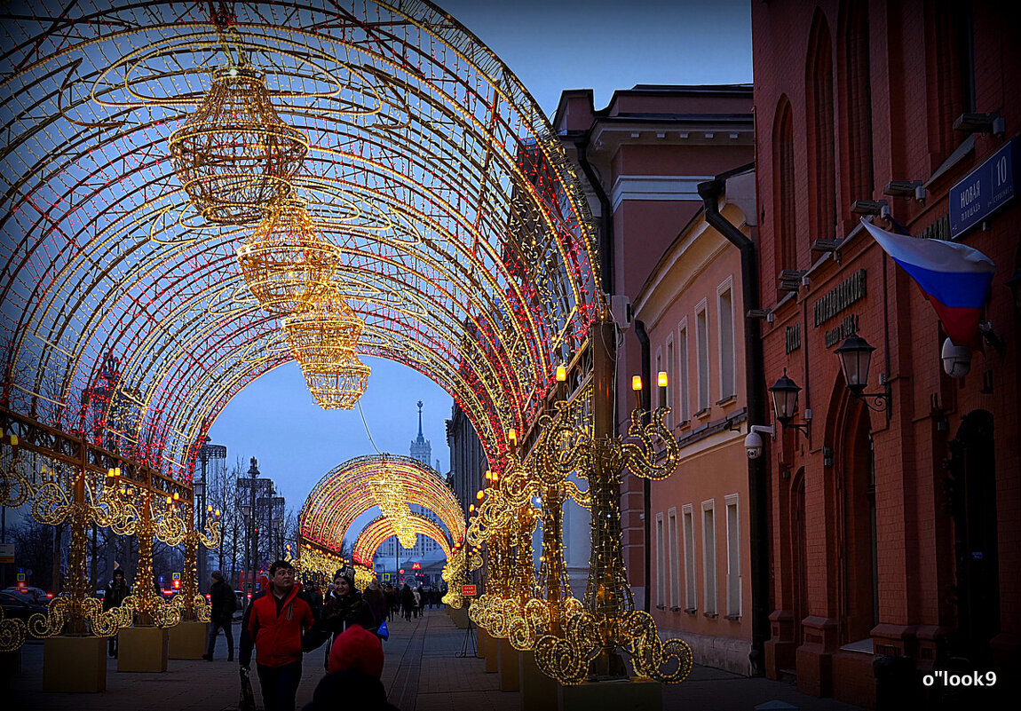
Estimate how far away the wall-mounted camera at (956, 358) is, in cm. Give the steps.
Opposite edges: (950, 338), (950, 376)
Real size ≈ 33.5 cm
Size in pixels = 376 − 338 = 38 px
Focal length ≈ 1330 px
Depth = focal length × real size / size in pixels = 1330 × 33.5 / 38 = 1172.5 cm
